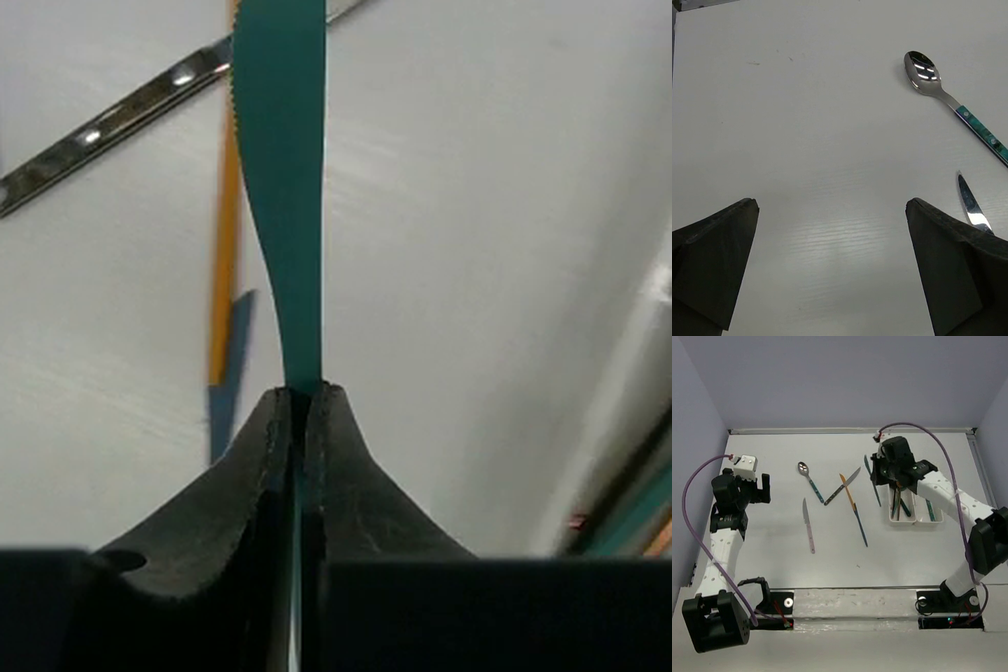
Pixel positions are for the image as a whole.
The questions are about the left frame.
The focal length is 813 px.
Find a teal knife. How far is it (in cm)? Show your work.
Location: (285, 109)
Edges: (237, 131), (321, 132)
Span in the image = sqrt((321 - 237)**2 + (132 - 131)**2) = 84 px
Physical span ~ 1.4 cm
Distance = focal length * physical span / span in the image = 813 * 1.4 / 84 = 13.5 cm
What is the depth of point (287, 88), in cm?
13.7
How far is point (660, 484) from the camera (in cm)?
27.7
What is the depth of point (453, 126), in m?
0.30
